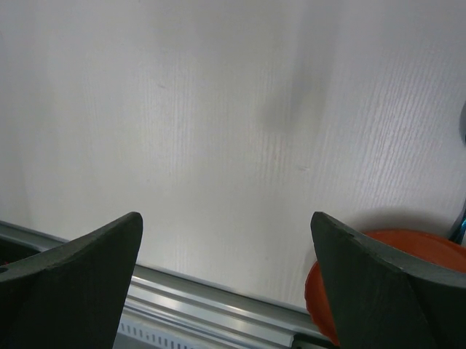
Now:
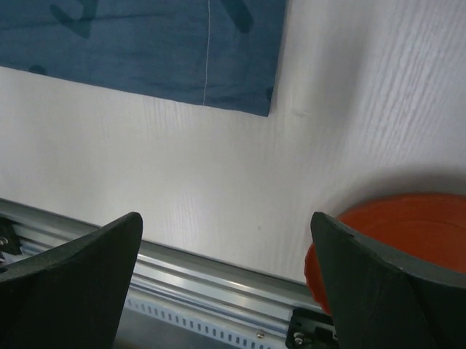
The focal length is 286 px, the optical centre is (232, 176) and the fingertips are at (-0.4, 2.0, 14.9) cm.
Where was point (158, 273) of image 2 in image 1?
[155, 296]
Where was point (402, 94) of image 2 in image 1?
[372, 158]
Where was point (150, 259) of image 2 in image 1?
[147, 282]
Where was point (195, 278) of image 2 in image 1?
[192, 301]
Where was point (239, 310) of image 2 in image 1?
[237, 334]
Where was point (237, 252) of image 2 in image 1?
[236, 278]
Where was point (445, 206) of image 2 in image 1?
[409, 239]
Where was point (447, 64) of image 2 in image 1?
[400, 140]
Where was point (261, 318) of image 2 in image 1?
[260, 344]
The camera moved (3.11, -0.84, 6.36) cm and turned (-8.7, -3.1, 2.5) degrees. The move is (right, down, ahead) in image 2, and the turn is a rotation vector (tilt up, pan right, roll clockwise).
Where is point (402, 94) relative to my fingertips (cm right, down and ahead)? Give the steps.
In image 1: (372, 158)
Lens distortion: small
With the camera's turn undone = (372, 158) rotated by (8.7, 3.1, -2.5) degrees = (393, 106)
Shift in y = 106 − 94 = 12 px
Pixels from centre = 106 − 176 = -70 px
Depth = (focal length × move down − pixels from centre × move ahead) ÷ shift = (286 × (-0.84) − (-70) × 6.36) ÷ 12 = (-240.24 − (-445.2)) ÷ 12 = 204.96 ÷ 12 = 17.1 cm
Right of the camera ≈ 10.3 cm
Down from the camera ≈ -5.0 cm
From the fingertips = (right, down, depth) − fingertips = (10.3, -5.0, 17.1) − (-0.4, 2.0, 14.9) = (10.7, -7.0, 2.2) cm
Between the fingers? no
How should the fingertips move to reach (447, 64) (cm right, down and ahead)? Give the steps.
In image 1: (400, 140)
Lens distortion: small
With the camera's turn undone = (400, 140) rotated by (8.7, 3.1, -2.5) degrees = (425, 84)
Shift in x = 425 − 447 = -22 px
Pixels from centre = 425 − 232 = 193 px
Depth = (focal length × move right − pixels from centre × move ahead) ÷ shift = (286 × 3.11 − 193 × 6.36) ÷ (-22) = (889.46 − 1227.48) ÷ (-22) = -338.02 ÷ (-22) = 15.4 cm
Right of the camera ≈ 11.7 cm
Down from the camera ≈ -6.2 cm
From the fingertips = (right, down, depth) − fingertips = (11.7, -6.2, 15.4) − (-0.4, 2.0, 14.9) = (12.1, -8.2, 0.5) cm
Between the fingers? no
